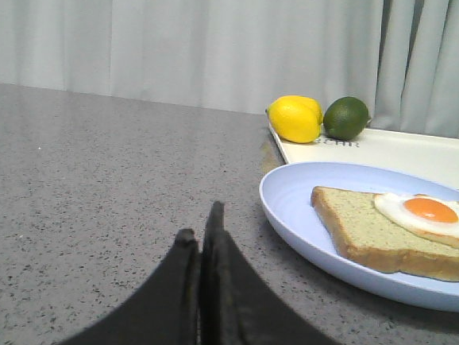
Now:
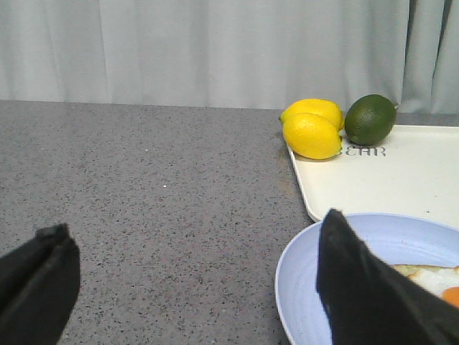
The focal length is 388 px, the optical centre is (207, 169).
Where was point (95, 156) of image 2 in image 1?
[95, 124]
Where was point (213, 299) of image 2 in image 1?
[202, 209]
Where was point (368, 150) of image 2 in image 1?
[343, 143]
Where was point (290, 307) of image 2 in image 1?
[271, 209]
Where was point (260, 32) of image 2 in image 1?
[252, 42]
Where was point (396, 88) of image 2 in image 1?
[370, 104]
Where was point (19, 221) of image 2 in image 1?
[24, 152]
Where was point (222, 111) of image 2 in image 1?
[213, 111]
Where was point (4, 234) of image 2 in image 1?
[9, 158]
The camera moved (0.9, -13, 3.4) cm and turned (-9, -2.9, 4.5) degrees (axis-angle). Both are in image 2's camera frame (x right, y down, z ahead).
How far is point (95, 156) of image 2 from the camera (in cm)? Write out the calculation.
In image 1: (95, 124)
Lens distortion: small
Without the rotation = (95, 124) rotated by (9, 2.9, -4.5) degrees = (107, 70)
Disparity in y = 70 - 156 = -86 px
Pixels from centre = 70 - 169 = -99 px
Depth = (focal length × move down - pixels from centre × move ahead) / disparity = (388 × (-13) - (-99) × 3.4) / (-86) = (-5044 - (-336.6)) / (-86) = -4707.4 / (-86) = 54.7 cm
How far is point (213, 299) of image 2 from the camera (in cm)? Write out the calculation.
In image 1: (202, 209)
Lens distortion: small
Without the rotation = (202, 209) rotated by (9, 2.9, -4.5) degrees = (222, 147)
Disparity in y = 147 - 299 = -152 px
Pixels from centre = 147 - 169 = -22 px
Depth = (focal length × move down - pixels from centre × move ahead) / disparity = (388 × (-13) - (-22) × 3.4) / (-152) = (-5044 - (-74.8)) / (-152) = -4969.2 / (-152) = 32.7 cm
